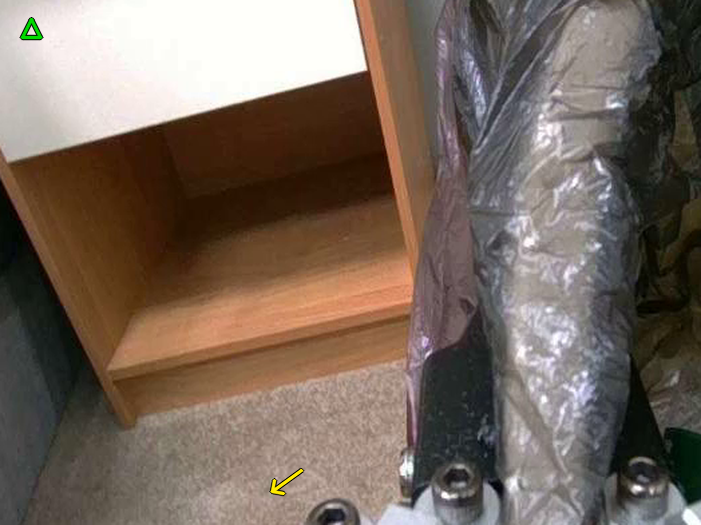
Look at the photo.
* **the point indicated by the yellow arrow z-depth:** 681 millimeters
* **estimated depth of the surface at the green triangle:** 599 millimeters
